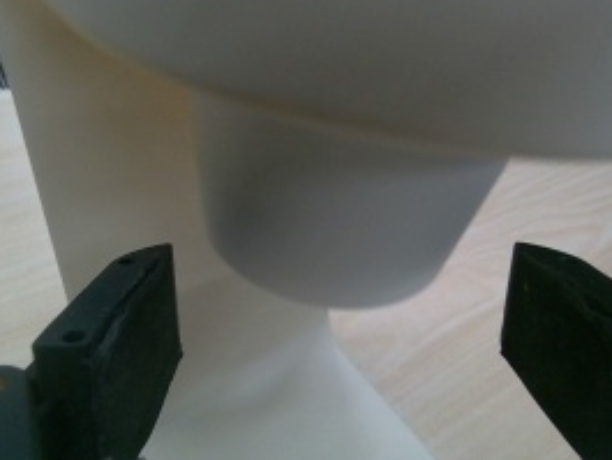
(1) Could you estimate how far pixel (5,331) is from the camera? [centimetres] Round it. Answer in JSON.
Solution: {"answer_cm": 23}
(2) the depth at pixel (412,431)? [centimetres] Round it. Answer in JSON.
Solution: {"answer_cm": 21}
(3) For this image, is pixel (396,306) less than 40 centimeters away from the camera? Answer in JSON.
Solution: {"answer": true}
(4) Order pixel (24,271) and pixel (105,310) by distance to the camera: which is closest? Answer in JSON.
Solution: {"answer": "pixel (105,310)"}
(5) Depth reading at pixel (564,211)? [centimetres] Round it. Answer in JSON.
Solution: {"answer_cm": 38}
